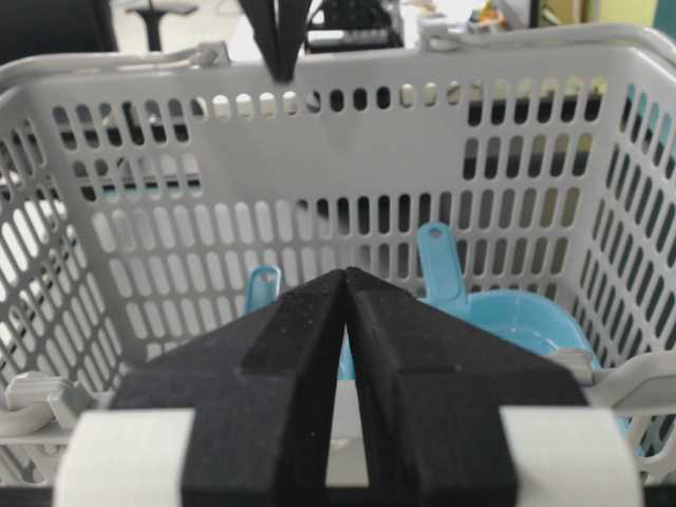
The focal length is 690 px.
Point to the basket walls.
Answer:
[317,148]

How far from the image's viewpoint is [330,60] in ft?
1.54
